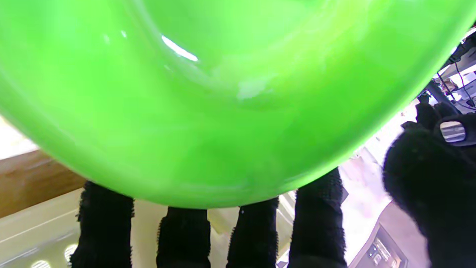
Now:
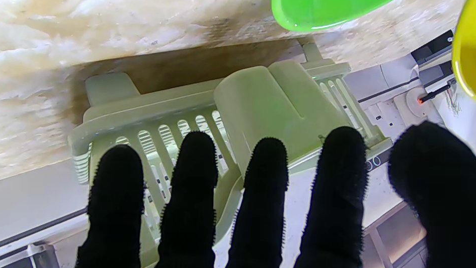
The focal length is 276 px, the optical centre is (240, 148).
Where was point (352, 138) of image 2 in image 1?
moved
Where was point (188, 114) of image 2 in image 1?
[51, 250]
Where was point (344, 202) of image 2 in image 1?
on the gripper
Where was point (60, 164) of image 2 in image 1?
out of view
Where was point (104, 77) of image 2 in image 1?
out of view
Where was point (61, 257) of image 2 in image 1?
out of view
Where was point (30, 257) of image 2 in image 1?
out of view
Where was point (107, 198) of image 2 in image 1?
on the gripper
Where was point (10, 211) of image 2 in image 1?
out of view
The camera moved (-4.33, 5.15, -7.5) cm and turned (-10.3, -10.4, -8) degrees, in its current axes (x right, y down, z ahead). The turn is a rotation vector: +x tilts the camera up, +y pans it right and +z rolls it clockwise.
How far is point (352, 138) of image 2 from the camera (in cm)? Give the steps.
Same point in image 1: it moved, so can't triangulate
Depth ≈ 9.5 cm
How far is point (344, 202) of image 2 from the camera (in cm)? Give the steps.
Same point in image 1: it moves with the camera, so can't triangulate
Depth ≈ 9.3 cm
